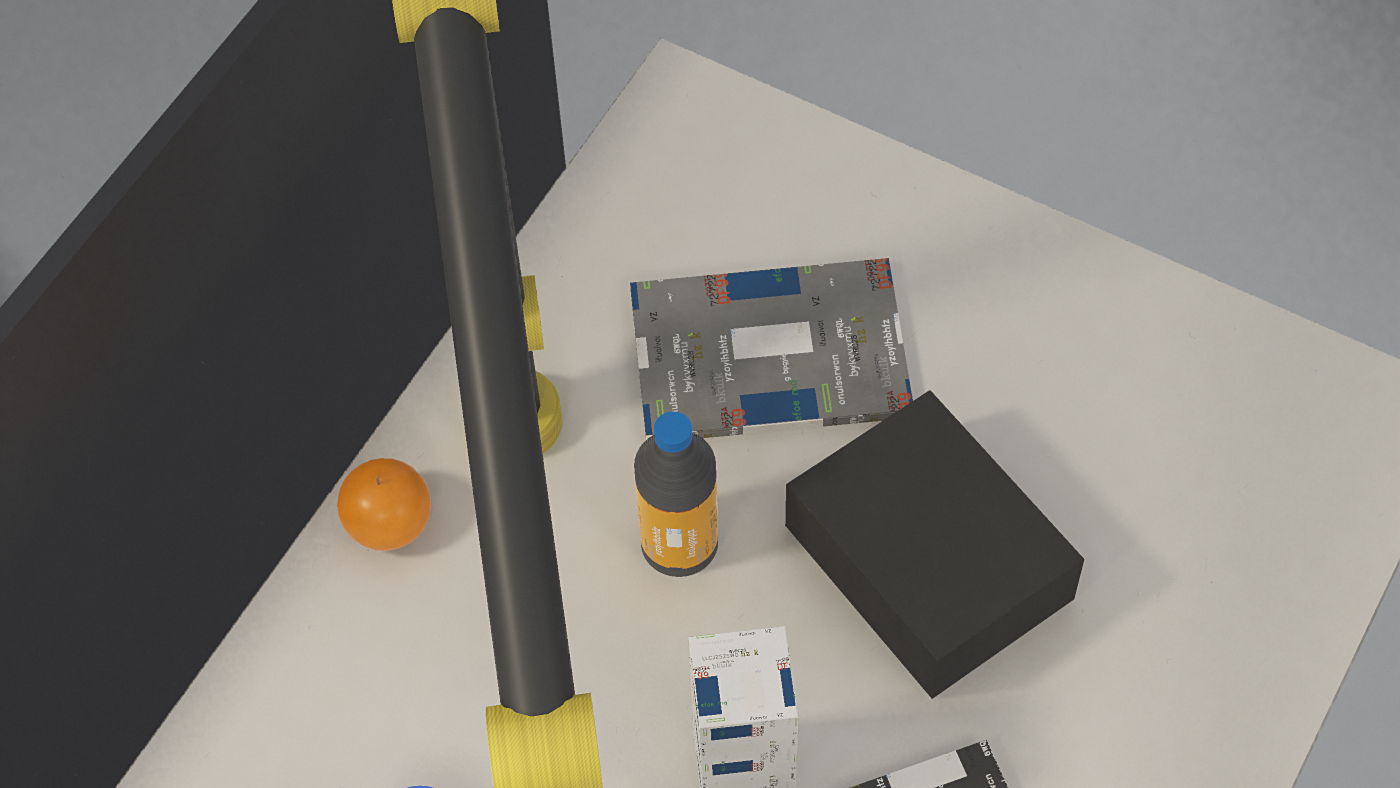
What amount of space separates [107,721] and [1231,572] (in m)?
1.017

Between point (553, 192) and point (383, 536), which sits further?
point (553, 192)

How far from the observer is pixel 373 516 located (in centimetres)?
204.1

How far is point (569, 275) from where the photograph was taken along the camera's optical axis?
7.339 ft

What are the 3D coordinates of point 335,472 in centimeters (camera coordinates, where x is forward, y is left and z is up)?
(247.9, 36.7, -7.9)

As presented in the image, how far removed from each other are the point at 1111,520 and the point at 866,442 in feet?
0.743

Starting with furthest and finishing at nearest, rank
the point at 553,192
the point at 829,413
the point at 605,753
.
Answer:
the point at 553,192
the point at 829,413
the point at 605,753

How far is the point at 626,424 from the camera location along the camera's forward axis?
2155 mm

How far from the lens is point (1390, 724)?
9.865 feet

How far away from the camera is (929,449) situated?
6.725 ft

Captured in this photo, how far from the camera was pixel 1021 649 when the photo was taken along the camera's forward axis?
2037 millimetres

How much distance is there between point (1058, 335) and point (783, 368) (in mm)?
249

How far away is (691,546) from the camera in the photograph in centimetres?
203.4

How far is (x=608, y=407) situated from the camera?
2165mm

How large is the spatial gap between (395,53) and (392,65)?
0.038 ft

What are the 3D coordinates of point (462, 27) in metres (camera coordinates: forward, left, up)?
(1.619, 0.156, 0.241)

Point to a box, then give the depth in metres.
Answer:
(932,542), 2.005 metres

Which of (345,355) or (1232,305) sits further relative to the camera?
(345,355)
